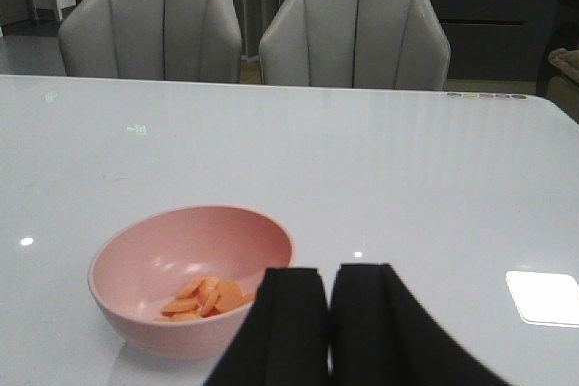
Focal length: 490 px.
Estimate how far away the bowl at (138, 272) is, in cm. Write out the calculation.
Actual size ≈ 12.7 cm
Edge pixels: (129, 342), (234, 206)
Size in the image = sqrt((234 - 129)^2 + (342 - 206)^2) = 172 px
Distance from the camera = focal length * actual size / size in the image = 490 * 12.7 / 172 = 36.2 cm
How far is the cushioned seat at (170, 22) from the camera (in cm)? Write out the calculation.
Actual size ≈ 44.0 cm
Edge pixels: (66, 18), (238, 25)
Size in the image = sqrt((238 - 66)^2 + (25 - 18)^2) = 172 px
Distance from the camera = focal length * actual size / size in the image = 490 * 44.0 / 172 = 125.3 cm
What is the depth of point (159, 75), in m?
1.385
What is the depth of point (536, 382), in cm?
32.2
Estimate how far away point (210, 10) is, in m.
1.282
